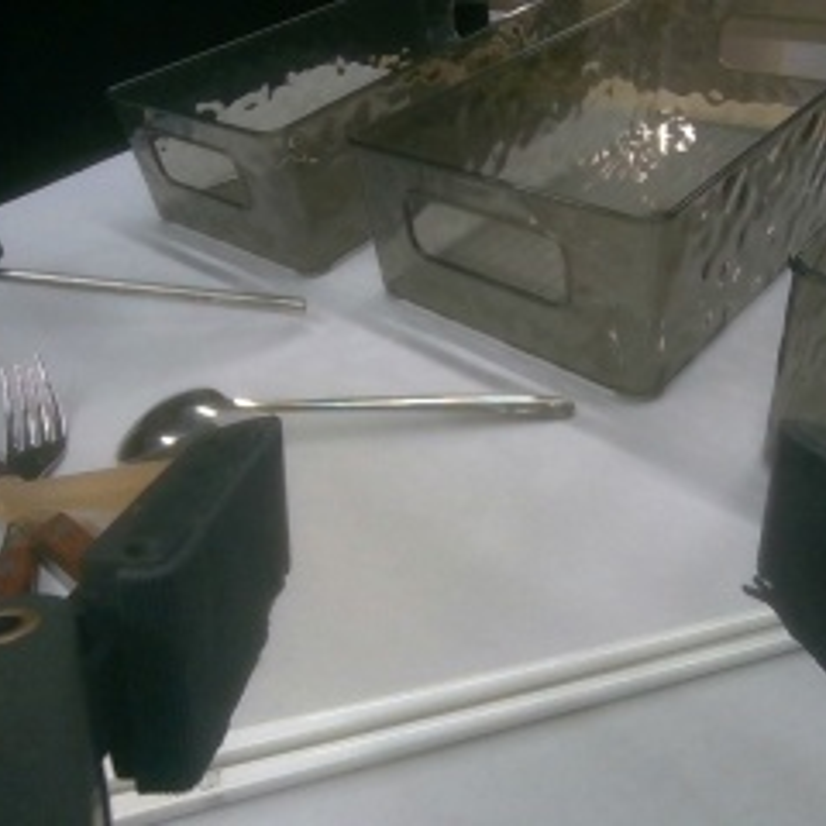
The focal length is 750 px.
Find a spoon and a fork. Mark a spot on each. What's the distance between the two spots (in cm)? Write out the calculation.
Spoon: pixel (187, 414), depth: about 30.1 cm
Fork: pixel (29, 400), depth: about 32.7 cm
Gap across the image: about 7.9 cm
Depth gap = 32.7 - 30.1 = 2.6 cm
Distance = sqrt(gap across the image^2 + depth gap^2) = sqrt(7.9^2 + 2.6^2) = 8.3 cm
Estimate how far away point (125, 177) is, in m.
0.512
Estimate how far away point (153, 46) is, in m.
0.674
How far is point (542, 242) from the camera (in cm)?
29.5
